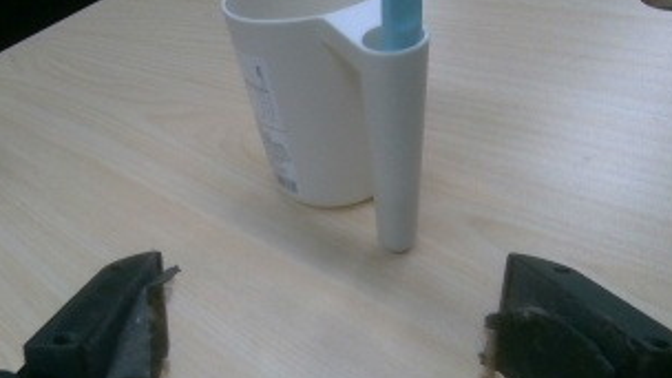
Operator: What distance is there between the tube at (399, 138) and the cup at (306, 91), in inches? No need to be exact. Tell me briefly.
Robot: From the tube at (399, 138) to the cup at (306, 91) it is 2in.
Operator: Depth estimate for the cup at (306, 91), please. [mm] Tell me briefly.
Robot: The camera sees the cup at (306, 91) at a depth of 193mm.
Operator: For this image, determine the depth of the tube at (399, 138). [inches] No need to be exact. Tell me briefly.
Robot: From where the picture was taken, the tube at (399, 138) is about 7in away.
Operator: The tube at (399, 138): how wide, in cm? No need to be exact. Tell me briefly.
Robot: The width of the tube at (399, 138) is 2cm.
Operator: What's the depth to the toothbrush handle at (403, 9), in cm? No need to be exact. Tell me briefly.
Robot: From the viewpoint of this photo, the toothbrush handle at (403, 9) is 14cm away.
